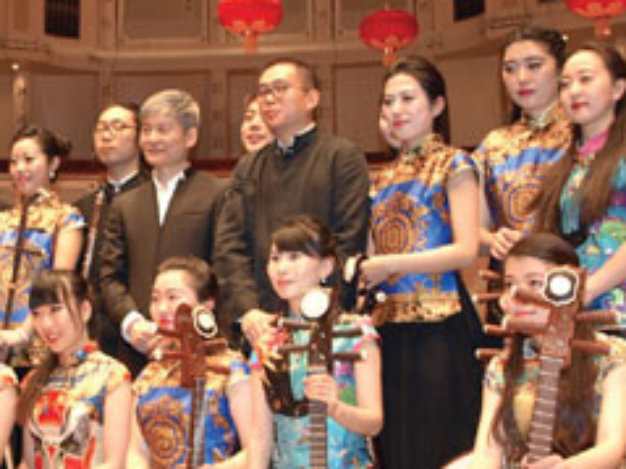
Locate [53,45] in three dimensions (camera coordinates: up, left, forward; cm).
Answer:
(197, 271, 1414)

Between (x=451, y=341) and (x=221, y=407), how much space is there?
675mm

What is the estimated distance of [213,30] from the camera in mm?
14462

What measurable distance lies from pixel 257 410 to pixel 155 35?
11.4m

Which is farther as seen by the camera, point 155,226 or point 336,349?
point 155,226

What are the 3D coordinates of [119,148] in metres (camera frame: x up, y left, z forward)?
(0.30, 0.67, 4.72)

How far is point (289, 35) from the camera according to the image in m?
14.4

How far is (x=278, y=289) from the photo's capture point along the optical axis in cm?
349

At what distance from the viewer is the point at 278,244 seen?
11.5 ft

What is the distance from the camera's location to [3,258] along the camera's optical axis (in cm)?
463

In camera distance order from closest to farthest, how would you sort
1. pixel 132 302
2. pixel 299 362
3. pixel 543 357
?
pixel 543 357 < pixel 299 362 < pixel 132 302

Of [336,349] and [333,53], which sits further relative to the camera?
[333,53]

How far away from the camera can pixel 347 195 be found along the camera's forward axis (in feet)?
12.5

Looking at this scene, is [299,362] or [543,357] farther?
[299,362]

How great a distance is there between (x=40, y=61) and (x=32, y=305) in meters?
10.4

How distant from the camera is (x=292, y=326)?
131 inches

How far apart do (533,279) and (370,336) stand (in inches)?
21.3

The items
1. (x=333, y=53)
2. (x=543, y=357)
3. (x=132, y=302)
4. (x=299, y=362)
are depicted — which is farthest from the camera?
(x=333, y=53)

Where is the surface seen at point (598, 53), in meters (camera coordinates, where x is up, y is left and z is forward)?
(0.46, -0.72, 3.53)

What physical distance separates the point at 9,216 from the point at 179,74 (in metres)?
9.96

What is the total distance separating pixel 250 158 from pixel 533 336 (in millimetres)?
1379

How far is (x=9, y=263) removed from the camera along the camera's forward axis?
4620 millimetres

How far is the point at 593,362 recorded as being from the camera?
306 centimetres
